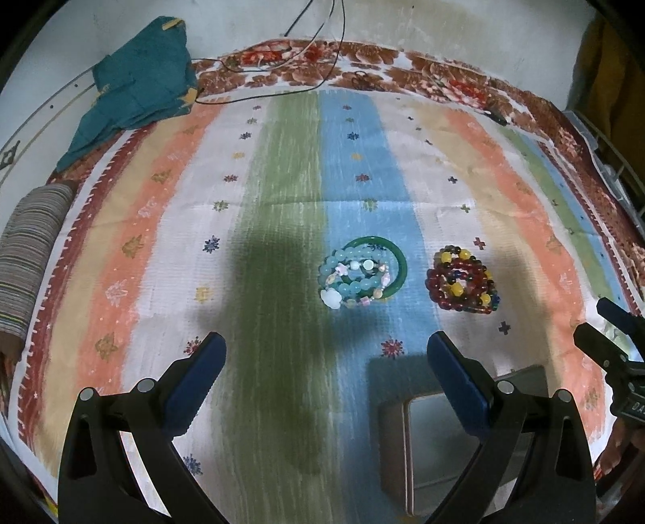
distance from camera to pixel (203, 409) - 16.9 centimeters
distance from camera to pixel (279, 117) - 41.0 centimeters
distance from camera to pixel (197, 140) - 37.0 centimeters
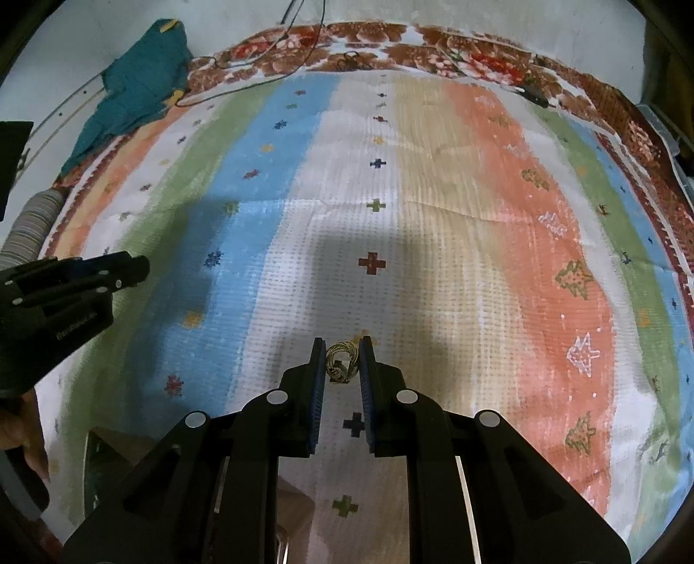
distance from camera to pixel (321, 266) - 20.1 centimeters
distance from camera to pixel (146, 321) - 19.1 centimeters
distance from camera to pixel (168, 426) - 14.8 centimeters
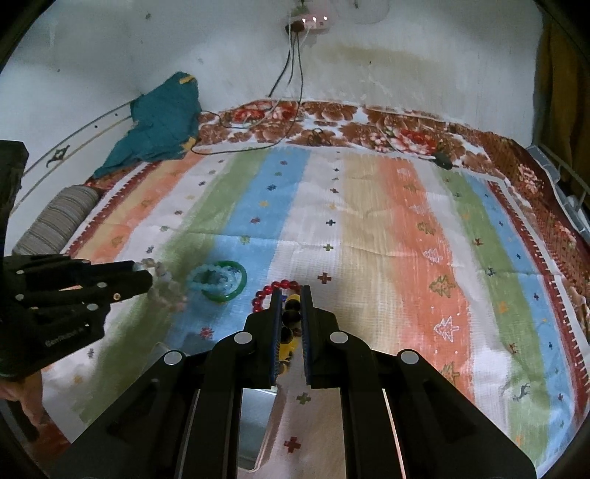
distance from camera to pixel (278, 280) - 32.6 centimeters
distance from camera to pixel (201, 88) - 84.5 centimeters
distance from camera to pixel (470, 357) - 20.9 centimeters
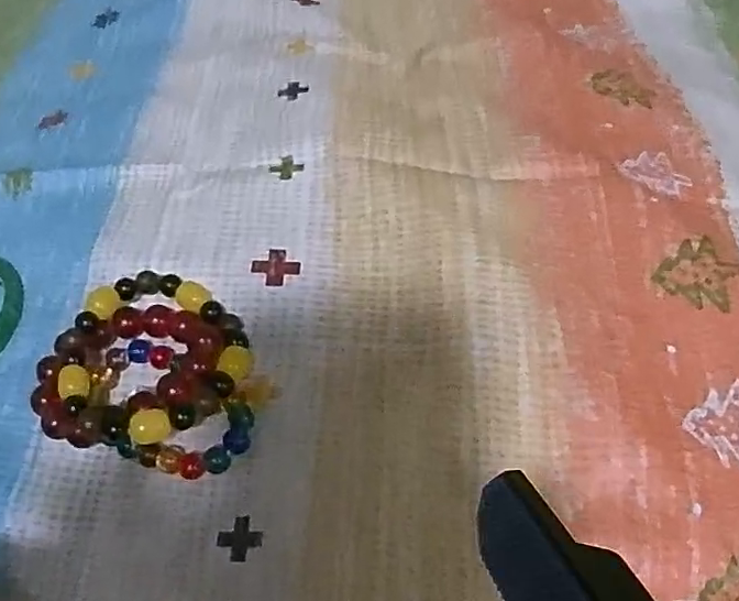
distance from camera to pixel (385, 138) - 32.7 centimeters
distance from camera to pixel (449, 541) - 21.4 centimeters
distance from camera to pixel (224, 493) - 22.1 centimeters
